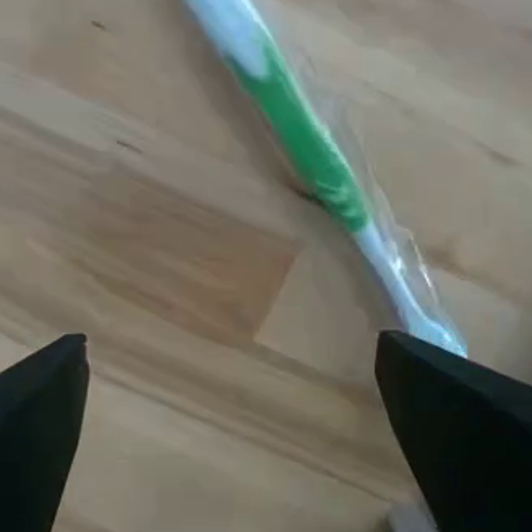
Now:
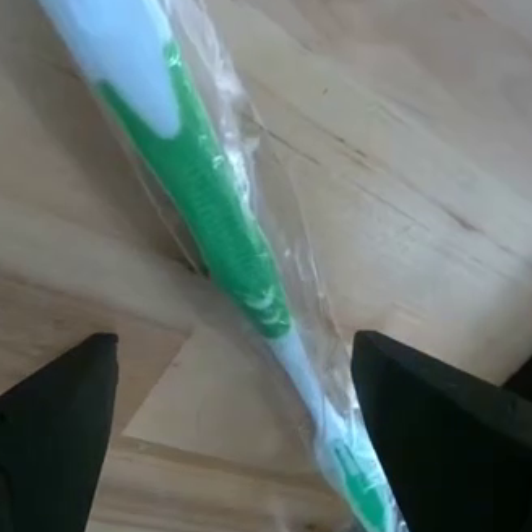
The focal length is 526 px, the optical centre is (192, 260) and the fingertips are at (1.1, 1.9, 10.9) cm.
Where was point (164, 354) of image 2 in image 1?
[284, 264]
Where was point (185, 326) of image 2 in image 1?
[298, 241]
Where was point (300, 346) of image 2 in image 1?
[378, 238]
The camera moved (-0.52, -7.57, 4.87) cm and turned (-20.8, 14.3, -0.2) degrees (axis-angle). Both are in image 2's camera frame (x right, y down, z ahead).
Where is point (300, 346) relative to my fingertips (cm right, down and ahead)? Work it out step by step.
In image 1: (378, 238)
Lens distortion: small
Without the rotation = (378, 238) rotated by (20.8, -14.3, 0.2) degrees = (248, 41)
Disparity in y = 41 - 346 = -305 px
Pixels from centre = 41 - 260 = -219 px
Depth = (focal length * move down - pixels from centre * move ahead) / disparity = (526 * (-7.57) - (-219) * 4.87) / (-305) = (-3981.82 - (-1066.53)) / (-305) = -2915.29 / (-305) = 9.6 cm
Right of the camera = (x - centre x) * depth / focal length = (300 - 192) * 9.6 / 526 = 2.0 cm
Down from the camera = (y - centre y) * depth / focal length = (346 - 260) * 9.6 / 526 = 1.6 cm
Offset = (right, down, depth) - fingertips = (2.0, 1.6, 9.6) - (1.1, 1.9, 10.9) = (0.9, -0.3, -1.3) cm
Would the fingertips close on that exact spot? yes
